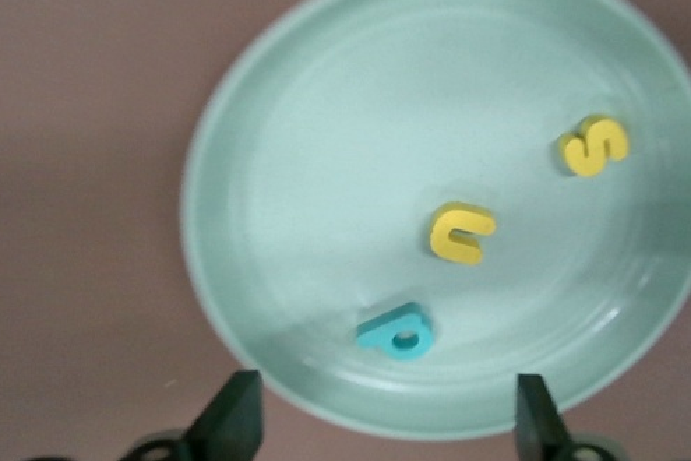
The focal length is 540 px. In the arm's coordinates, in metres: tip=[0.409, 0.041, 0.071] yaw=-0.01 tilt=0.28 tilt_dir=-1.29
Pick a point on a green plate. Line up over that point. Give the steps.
Green plate: at (258, 140)
Where the gripper would land: (386, 275)
Offset right in the picture ≈ -0.045 m
Offset up in the picture ≈ 0.064 m
Picture right, in the arm's axes = (cos(yaw), sin(yaw)) = (cos(-0.01), sin(-0.01)) = (1.000, -0.010)
Picture up, in the arm's axes = (-sin(yaw), cos(yaw)) = (0.010, 1.000)
Move = offset right * picture right + offset up * picture up = -0.045 * (1.000, -0.010) + 0.064 * (0.010, 1.000) = (-0.044, 0.064) m
New position = tip + move = (0.409, 0.041) + (-0.044, 0.064) = (0.365, 0.105) m
Length of the move = sqrt((-0.044)^2 + 0.064^2) = 0.078 m
Already lined up (within 0.02 m)? 0.078 >= 0.02, so no
